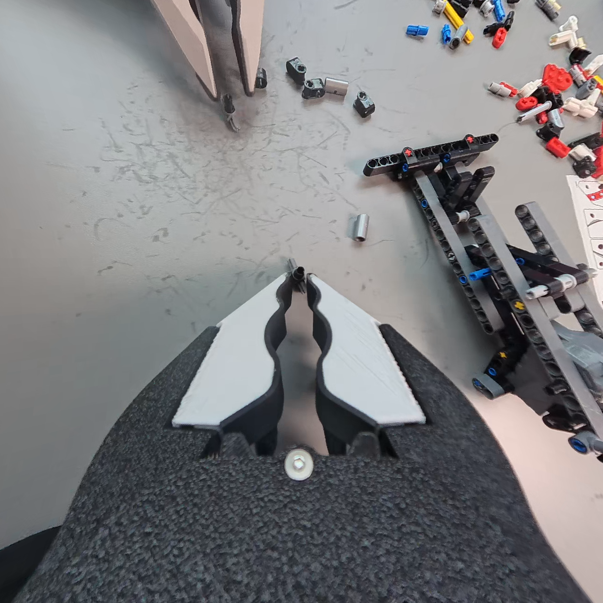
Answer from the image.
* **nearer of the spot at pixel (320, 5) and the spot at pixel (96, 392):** spot at pixel (96, 392)
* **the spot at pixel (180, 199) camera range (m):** 0.155
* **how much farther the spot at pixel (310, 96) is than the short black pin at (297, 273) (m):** 0.026
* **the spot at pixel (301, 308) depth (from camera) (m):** 0.155
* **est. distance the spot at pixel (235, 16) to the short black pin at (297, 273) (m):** 0.138
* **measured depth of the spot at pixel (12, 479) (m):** 0.123
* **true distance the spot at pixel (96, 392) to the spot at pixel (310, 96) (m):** 0.226
